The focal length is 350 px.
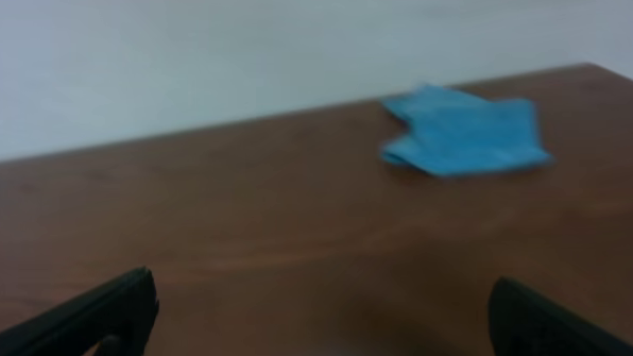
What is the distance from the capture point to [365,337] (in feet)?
0.897

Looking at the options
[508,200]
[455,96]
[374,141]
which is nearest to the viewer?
[508,200]

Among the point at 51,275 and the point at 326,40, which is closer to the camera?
the point at 51,275

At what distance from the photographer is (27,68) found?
1.880 ft

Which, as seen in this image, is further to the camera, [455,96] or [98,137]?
[98,137]

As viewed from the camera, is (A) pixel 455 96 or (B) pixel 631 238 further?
(A) pixel 455 96

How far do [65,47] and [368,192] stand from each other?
0.546m

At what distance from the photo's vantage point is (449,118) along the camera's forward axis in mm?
469

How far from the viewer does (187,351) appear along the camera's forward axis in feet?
0.946

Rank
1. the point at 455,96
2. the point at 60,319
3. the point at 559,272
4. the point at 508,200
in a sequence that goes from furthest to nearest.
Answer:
the point at 455,96, the point at 508,200, the point at 559,272, the point at 60,319

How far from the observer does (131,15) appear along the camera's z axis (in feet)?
1.771

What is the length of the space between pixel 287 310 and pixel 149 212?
0.820 feet

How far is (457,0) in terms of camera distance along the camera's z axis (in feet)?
1.808

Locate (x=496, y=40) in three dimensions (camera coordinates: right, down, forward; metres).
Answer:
(0.314, -0.239, 0.590)

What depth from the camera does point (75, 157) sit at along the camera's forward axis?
2.000 ft

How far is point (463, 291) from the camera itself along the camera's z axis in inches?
11.49

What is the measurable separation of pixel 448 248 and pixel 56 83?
0.668m

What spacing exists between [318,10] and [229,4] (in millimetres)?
139

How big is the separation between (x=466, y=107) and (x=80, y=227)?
1.772 ft

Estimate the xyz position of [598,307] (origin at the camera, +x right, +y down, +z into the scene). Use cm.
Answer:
(21.8, 10.0, 26.3)

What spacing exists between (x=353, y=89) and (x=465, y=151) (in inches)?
10.02

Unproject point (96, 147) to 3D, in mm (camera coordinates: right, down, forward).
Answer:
(-402, -56, 629)

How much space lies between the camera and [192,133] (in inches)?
24.12
